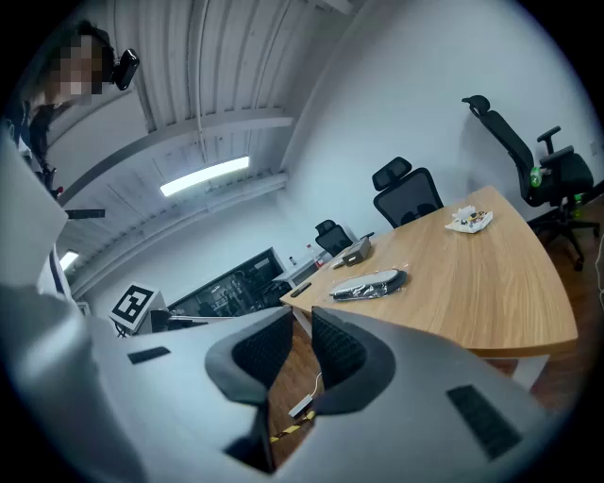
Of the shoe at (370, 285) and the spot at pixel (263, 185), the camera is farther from the spot at pixel (263, 185).
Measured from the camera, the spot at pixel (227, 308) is 2.6 meters away.
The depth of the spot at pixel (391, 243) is 0.7 meters.
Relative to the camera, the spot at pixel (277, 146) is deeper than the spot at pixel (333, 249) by 0.4 meters.
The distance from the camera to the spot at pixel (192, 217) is 2.3 meters.
